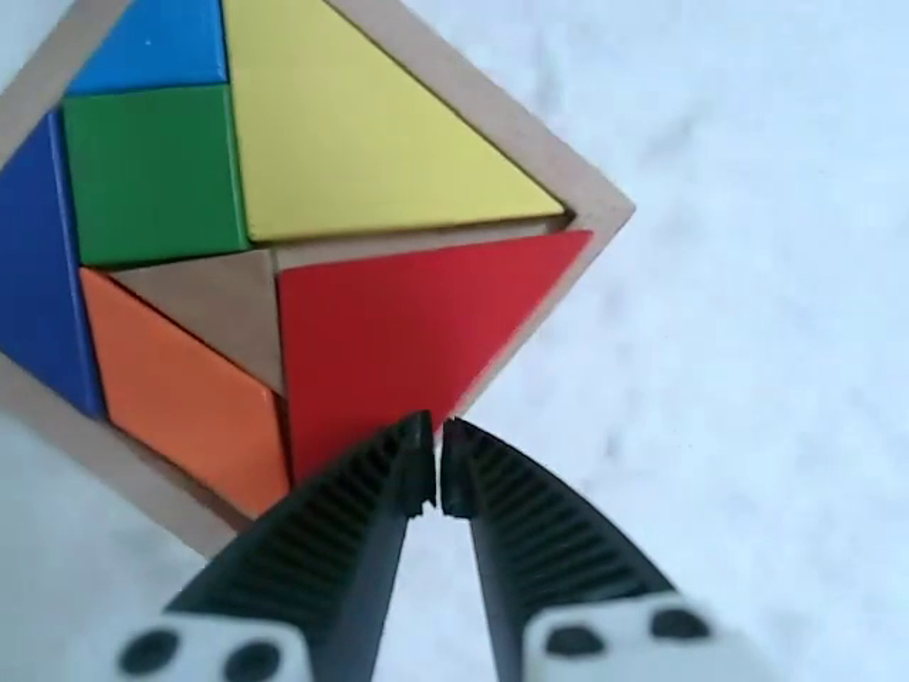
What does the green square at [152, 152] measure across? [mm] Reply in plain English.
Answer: A grasp on the green square at [152, 152] requires a jaw opening of about 36 millimetres.
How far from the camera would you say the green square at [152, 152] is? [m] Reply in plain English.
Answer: The camera sees the green square at [152, 152] at a depth of 0.138 metres.
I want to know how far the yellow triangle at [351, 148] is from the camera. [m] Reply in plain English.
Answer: The distance between the lens and the yellow triangle at [351, 148] is 0.140 metres.
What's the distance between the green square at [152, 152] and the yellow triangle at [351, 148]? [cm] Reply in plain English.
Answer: Straight-line distance, the green square at [152, 152] to the yellow triangle at [351, 148]: 4.2 centimetres.
